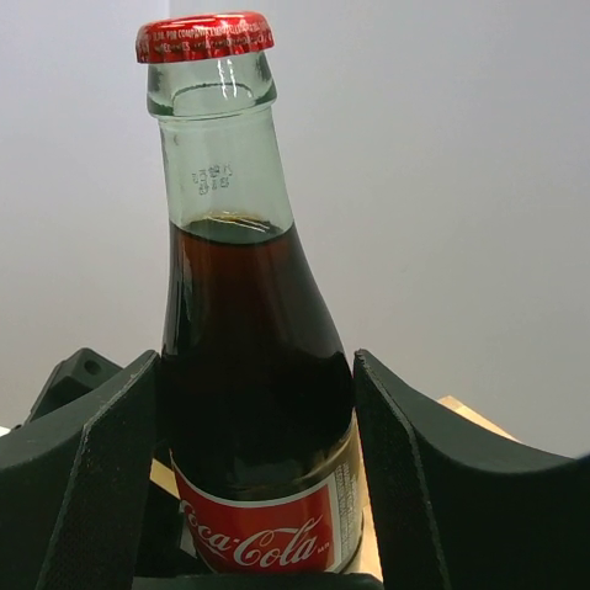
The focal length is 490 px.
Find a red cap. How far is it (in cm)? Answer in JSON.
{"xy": [229, 33], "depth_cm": 10.4}
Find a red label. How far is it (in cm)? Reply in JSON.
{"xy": [297, 532], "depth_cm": 13.9}
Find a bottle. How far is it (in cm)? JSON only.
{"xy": [256, 391], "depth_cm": 12.6}
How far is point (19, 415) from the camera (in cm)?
87.7
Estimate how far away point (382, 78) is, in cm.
51.0
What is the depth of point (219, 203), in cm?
11.8
